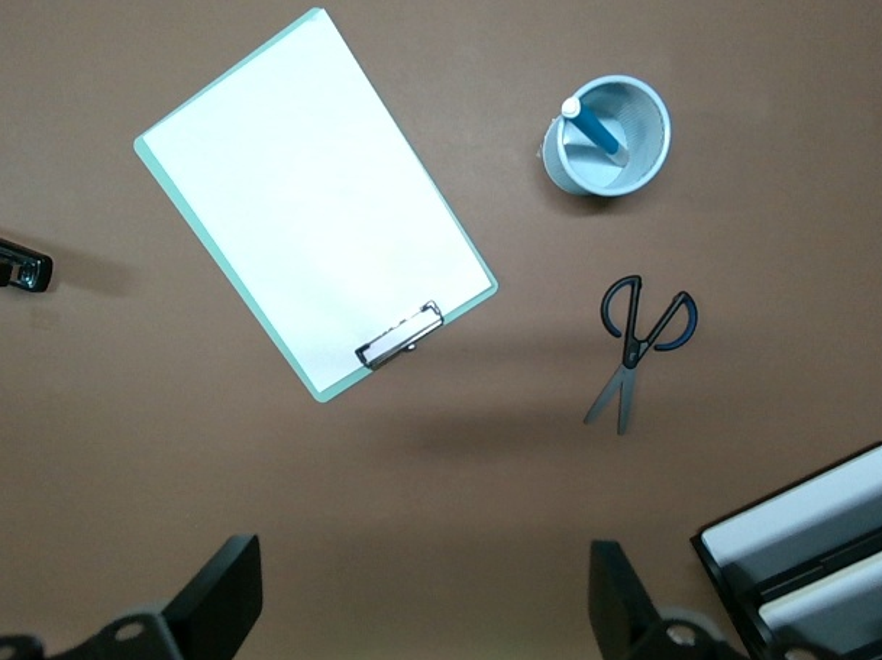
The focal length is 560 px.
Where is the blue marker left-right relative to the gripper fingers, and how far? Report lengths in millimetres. Around 93 millimetres right.
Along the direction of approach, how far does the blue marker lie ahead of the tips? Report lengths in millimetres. Something like 274 millimetres.
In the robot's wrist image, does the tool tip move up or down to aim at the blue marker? That's a move up.
